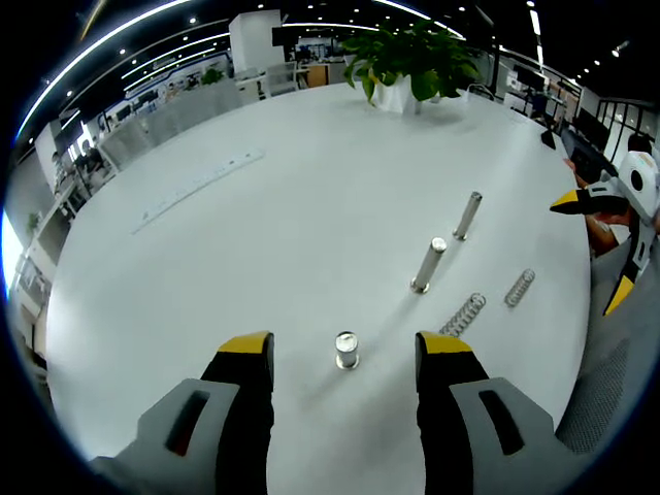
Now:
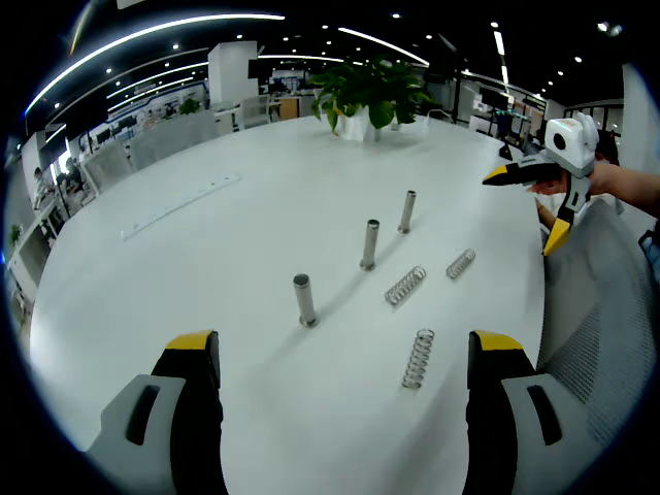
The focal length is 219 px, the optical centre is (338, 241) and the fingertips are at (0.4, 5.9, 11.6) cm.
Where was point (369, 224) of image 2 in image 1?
[432, 249]
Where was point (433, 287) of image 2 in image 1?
[491, 316]
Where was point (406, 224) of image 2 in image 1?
[464, 231]
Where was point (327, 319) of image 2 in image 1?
[372, 359]
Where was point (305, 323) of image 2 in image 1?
[344, 366]
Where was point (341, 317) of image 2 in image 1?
[390, 355]
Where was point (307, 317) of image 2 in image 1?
[348, 359]
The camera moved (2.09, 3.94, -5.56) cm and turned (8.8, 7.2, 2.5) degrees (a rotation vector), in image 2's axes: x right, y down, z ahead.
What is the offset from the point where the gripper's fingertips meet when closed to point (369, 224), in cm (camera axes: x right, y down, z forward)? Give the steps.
In image 1: (432, 249)
Lens distortion: small
Corrected for the turn = (432, 249) rotated by (-8.8, -7.2, -2.5) degrees = (403, 279)
Disparity in y = 279 - 224 = 55 px
Pixels from centre = 279 - 241 = 38 px
Depth = (focal length * move down - pixels from centre * move ahead) / disparity = (219 * 3.94 - 38 * (-5.56)) / 55 = (862.86 - (-211.28)) / 55 = 1074.14 / 55 = 19.5 cm
Right of the camera = (x - centre x) * depth / focal length = (369 - 338) * 19.5 / 219 = 2.8 cm
Down from the camera = (y - centre y) * depth / focal length = (224 - 241) * 19.5 / 219 = -1.5 cm
From the fingertips = (right, down, depth) - fingertips = (2.8, -1.5, 19.5) - (0.4, 5.9, 11.6) = (2.4, -7.4, 7.9) cm
Would closing now pinch that exact spot? no
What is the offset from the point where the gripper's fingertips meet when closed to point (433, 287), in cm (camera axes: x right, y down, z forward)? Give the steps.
In image 1: (491, 316)
Lens distortion: too large to triangulate
Depth ~ 21.8 cm
Right of the camera ~ 10.3 cm
Down from the camera ~ 5.0 cm
From the fingertips = (right, down, depth) - fingertips = (10.3, 5.0, 21.8) - (0.4, 5.9, 11.6) = (9.9, -0.9, 10.2) cm
Would closing now pinch that exact spot? no
